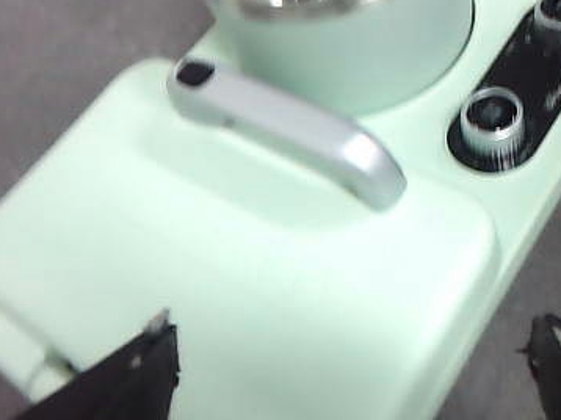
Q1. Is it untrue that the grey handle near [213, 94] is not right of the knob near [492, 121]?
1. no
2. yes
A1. 1

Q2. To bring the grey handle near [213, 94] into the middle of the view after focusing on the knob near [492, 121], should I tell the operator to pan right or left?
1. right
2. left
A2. 2

